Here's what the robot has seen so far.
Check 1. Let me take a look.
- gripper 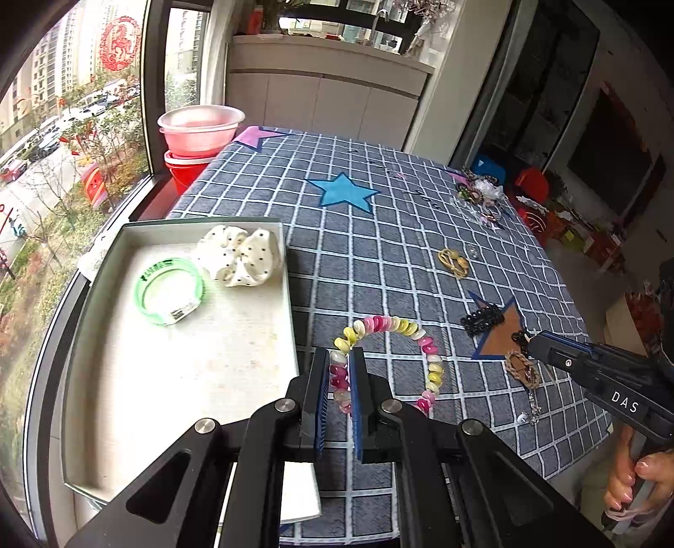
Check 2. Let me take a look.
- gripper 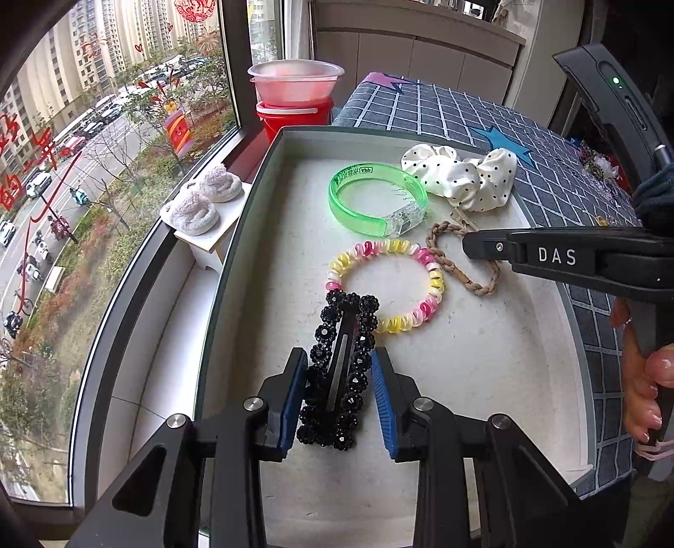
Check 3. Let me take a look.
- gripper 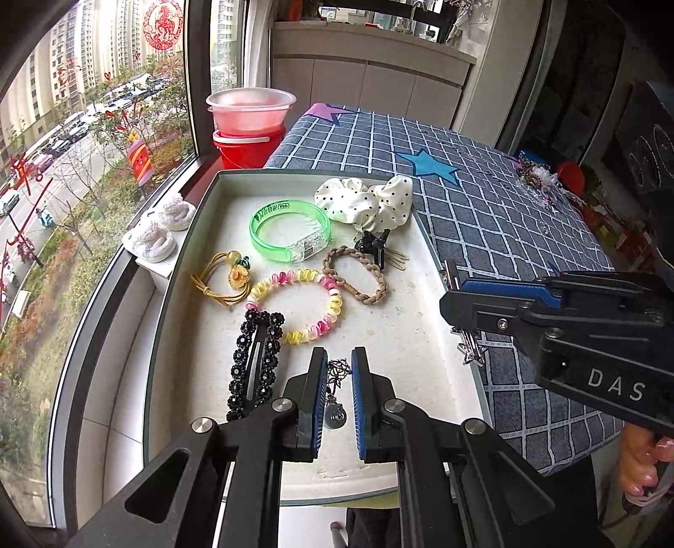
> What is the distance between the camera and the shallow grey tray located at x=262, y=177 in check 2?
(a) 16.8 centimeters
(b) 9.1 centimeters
a
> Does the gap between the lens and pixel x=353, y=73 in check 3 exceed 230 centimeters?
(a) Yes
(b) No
b
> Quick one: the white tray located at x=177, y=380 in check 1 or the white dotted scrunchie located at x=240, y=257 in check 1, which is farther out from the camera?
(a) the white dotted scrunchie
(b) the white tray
a
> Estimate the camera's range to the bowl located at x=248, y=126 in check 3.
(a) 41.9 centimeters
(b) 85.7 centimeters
b
